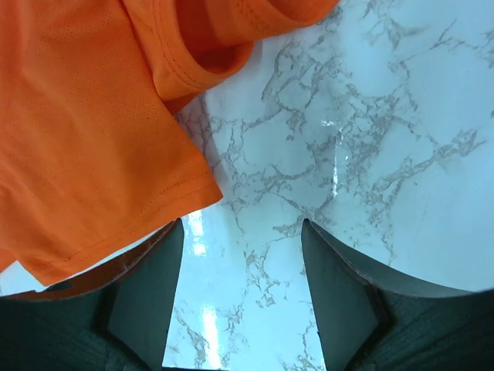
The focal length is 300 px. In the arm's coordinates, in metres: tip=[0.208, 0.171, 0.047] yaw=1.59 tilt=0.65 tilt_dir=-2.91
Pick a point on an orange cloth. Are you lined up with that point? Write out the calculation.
Orange cloth: pixel (100, 166)
Going straight down, the gripper lands at: (251, 207)
Offset right in the image: about -0.080 m
Offset up in the image: about 0.028 m
Image right, in the arm's axes = (cos(yaw), sin(yaw)) = (cos(1.59), sin(1.59)) = (-0.019, 1.000)
Image up, in the arm's axes = (-sin(yaw), cos(yaw)) = (-1.000, -0.019)
Move = offset right * image right + offset up * image up = -0.080 * (-0.019, 1.000) + 0.028 * (-1.000, -0.019) = (-0.026, -0.081) m
Goal = tip + move = (0.208, 0.171) + (-0.026, -0.081) = (0.182, 0.090) m
Distance to move = sqrt((-0.026)^2 + (-0.081)^2) = 0.085 m
Lined up (within 0.02 m)? 0.085 >= 0.02, so no
